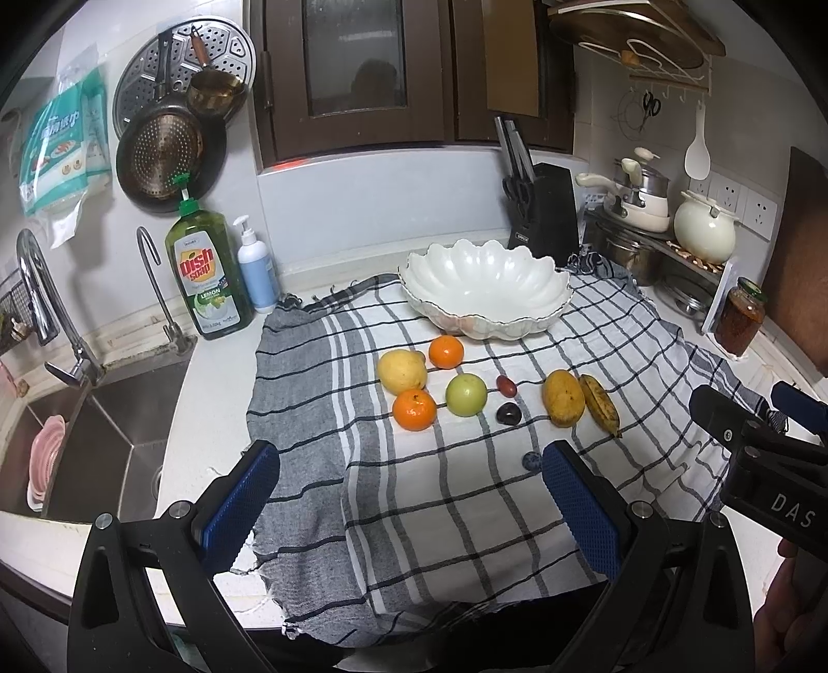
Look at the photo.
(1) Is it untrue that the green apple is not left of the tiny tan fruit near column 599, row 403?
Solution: yes
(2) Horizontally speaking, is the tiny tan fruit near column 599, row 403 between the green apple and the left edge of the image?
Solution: no
